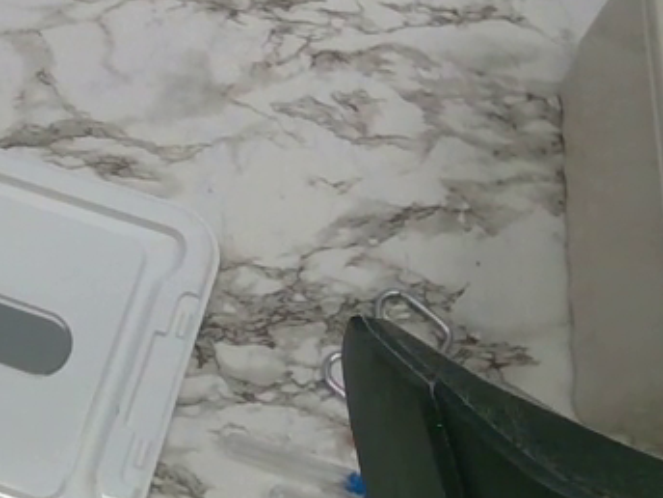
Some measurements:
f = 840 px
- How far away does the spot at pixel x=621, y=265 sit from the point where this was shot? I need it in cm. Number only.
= 46.2
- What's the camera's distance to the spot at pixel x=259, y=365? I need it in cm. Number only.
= 46.6
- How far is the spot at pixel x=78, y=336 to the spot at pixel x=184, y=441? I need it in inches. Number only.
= 3.1
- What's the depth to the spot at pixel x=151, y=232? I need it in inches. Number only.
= 18.5
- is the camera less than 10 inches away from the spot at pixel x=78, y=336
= no
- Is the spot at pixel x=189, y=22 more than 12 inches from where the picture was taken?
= yes
